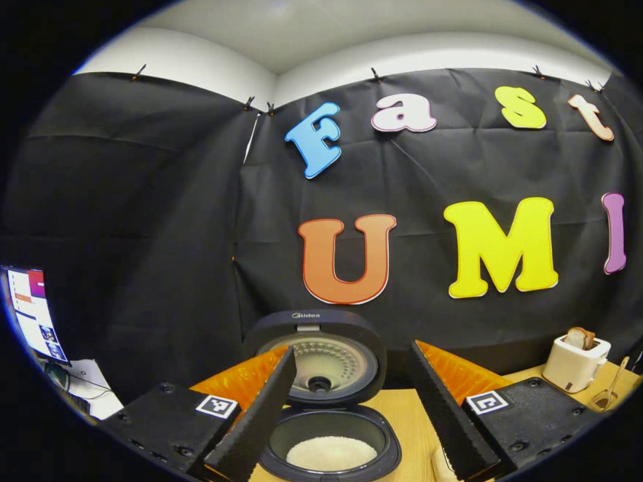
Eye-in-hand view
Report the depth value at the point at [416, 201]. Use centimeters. 60.6 cm
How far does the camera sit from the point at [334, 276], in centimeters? 68.4 cm
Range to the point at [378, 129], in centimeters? 68.9 cm
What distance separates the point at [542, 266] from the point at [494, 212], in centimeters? 22.1 cm
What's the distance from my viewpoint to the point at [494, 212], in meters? 0.477 m
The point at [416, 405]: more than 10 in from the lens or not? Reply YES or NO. YES
